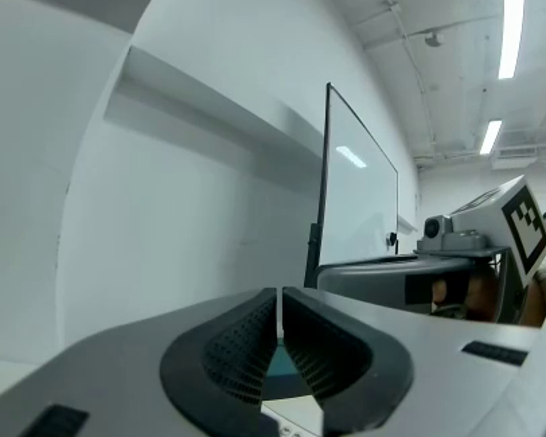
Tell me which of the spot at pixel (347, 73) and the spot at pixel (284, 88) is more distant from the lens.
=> The spot at pixel (347, 73) is deeper.
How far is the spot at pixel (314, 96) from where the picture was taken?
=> Roughly 865 millimetres.
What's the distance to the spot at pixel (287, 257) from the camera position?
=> Its depth is about 980 millimetres.
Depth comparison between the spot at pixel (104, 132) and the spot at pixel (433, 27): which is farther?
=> The spot at pixel (433, 27).
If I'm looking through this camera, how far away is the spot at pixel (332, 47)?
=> Looks like 1041 millimetres.
